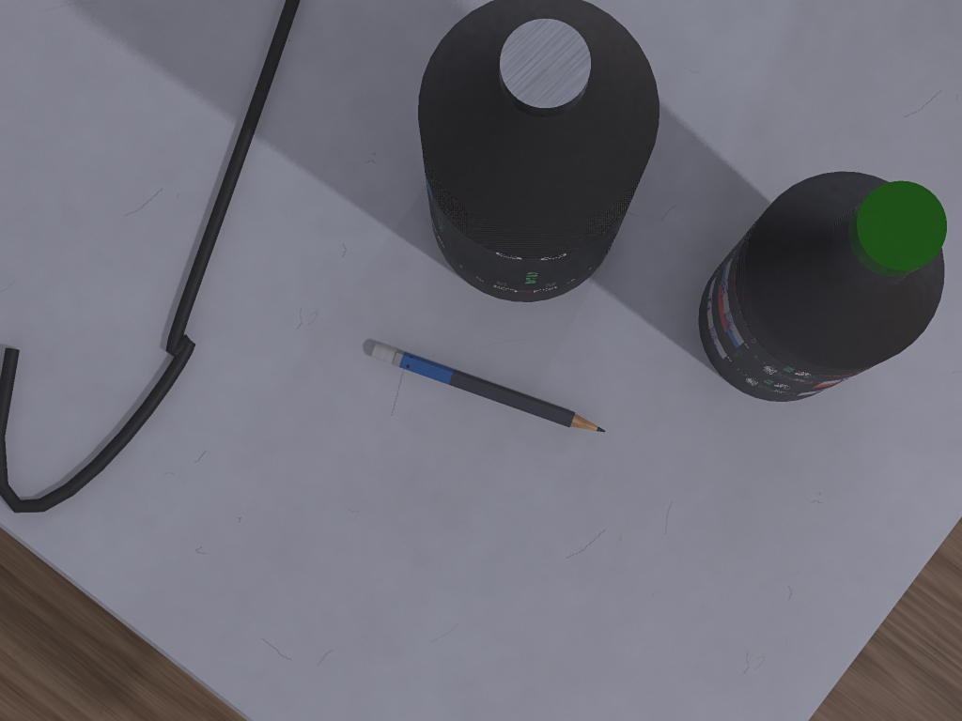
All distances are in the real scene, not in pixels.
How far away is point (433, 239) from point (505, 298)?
4.5cm

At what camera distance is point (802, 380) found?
0.929m

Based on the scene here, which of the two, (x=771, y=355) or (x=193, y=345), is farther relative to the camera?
(x=193, y=345)

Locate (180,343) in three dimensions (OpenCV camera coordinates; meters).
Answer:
(-0.138, -0.008, 1.042)

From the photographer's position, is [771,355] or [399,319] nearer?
[771,355]

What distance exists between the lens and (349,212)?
1.054m

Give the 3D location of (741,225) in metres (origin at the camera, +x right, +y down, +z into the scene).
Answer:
(0.121, -0.063, 1.054)

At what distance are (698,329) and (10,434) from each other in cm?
32.2

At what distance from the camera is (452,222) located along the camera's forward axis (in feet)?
2.932

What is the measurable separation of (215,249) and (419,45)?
0.135 metres

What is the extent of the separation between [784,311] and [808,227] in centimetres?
3.6

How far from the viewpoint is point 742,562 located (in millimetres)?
1040

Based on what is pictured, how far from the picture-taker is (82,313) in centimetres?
104.9

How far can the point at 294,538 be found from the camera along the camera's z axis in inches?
40.97

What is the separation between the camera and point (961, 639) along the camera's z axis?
1.635 m

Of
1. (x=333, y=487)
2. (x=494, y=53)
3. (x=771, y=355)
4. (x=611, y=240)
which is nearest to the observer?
(x=494, y=53)

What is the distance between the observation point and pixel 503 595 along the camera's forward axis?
1039 mm
